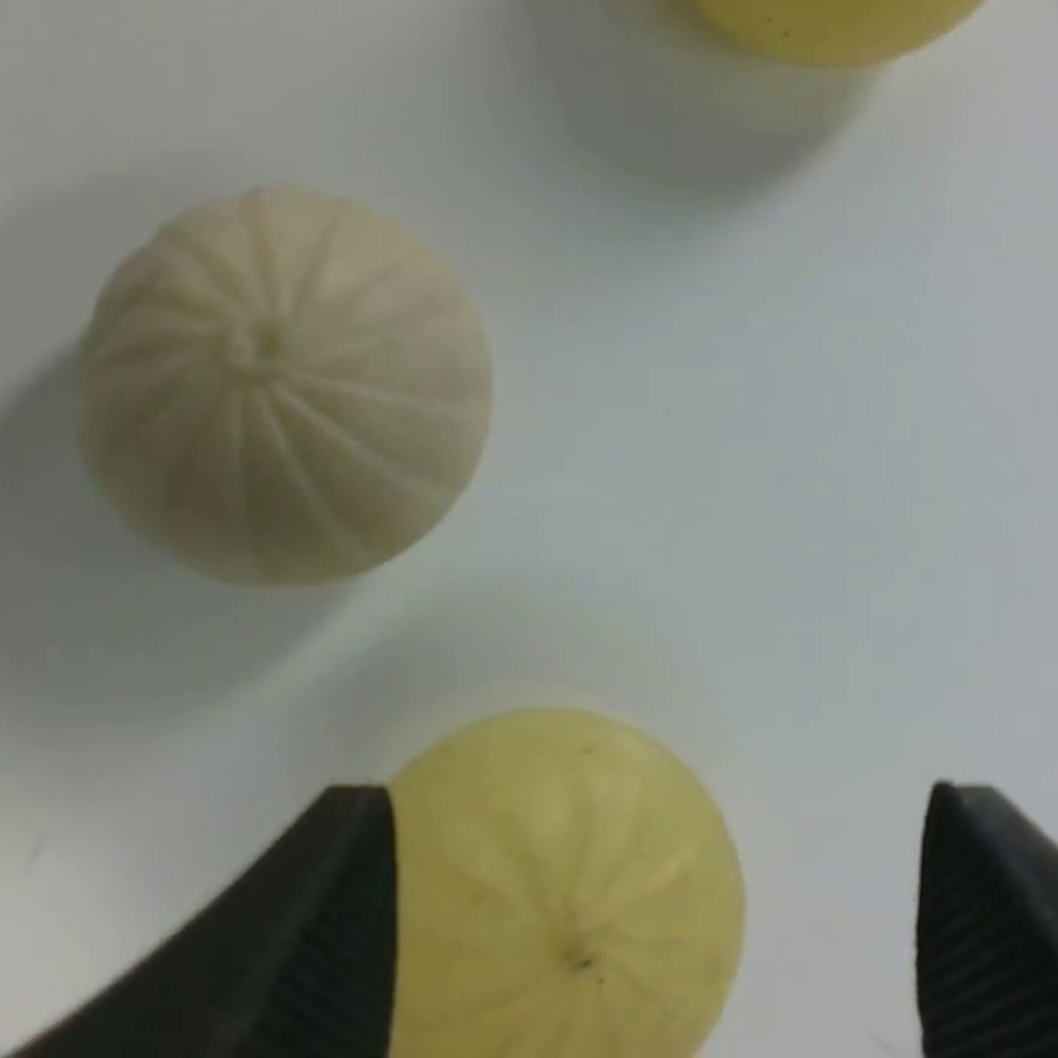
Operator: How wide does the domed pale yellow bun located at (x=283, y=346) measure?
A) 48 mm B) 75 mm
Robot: A)
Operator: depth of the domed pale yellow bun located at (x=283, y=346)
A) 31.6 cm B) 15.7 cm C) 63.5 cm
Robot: B)
